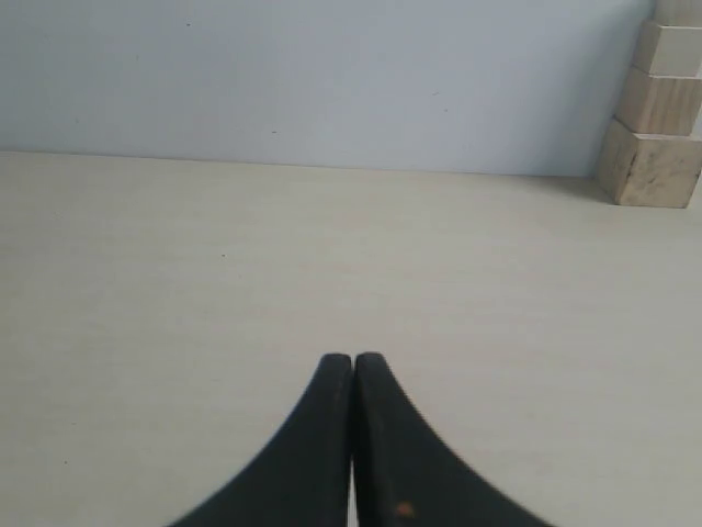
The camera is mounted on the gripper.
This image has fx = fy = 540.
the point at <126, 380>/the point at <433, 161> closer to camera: the point at <126, 380>
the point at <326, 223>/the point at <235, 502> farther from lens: the point at <326, 223>
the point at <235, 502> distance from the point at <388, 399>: 3.6 centimeters
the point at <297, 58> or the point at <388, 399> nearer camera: the point at <388, 399>
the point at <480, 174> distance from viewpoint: 67.7 centimeters
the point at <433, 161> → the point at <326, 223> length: 18.6 centimeters
